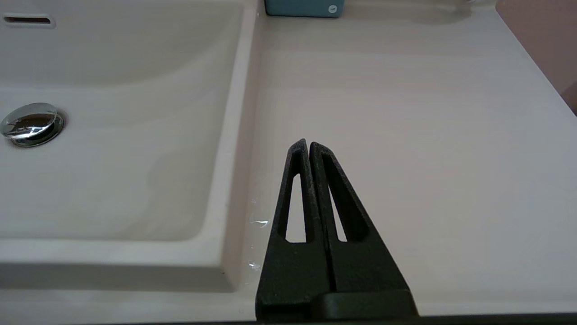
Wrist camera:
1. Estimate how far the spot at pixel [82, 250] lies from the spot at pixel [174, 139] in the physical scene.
17.8 cm
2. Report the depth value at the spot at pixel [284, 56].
38.7 cm
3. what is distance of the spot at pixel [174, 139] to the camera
34.9 cm
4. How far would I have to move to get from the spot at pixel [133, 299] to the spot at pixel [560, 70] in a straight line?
55.3 cm
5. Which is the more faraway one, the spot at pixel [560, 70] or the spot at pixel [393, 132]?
the spot at pixel [560, 70]
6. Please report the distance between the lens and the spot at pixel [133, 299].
23.4 cm
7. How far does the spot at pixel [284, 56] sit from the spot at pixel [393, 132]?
17.6 cm
